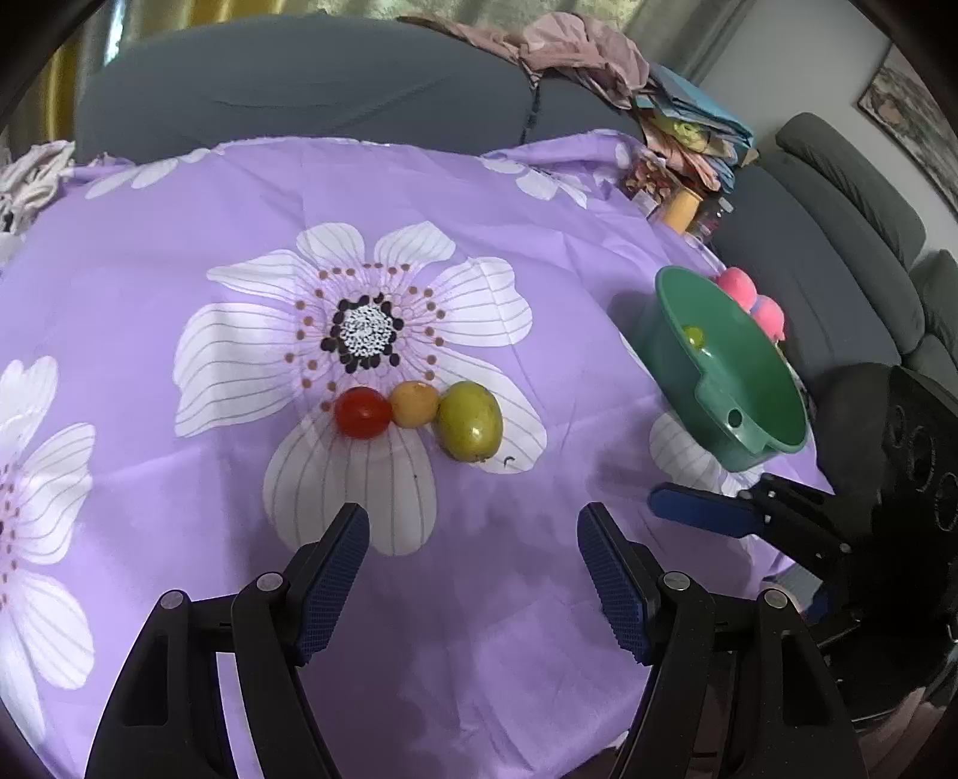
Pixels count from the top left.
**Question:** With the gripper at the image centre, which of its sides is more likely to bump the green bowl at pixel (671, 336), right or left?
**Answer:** Right.

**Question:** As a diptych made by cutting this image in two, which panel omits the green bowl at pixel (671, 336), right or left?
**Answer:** Left.

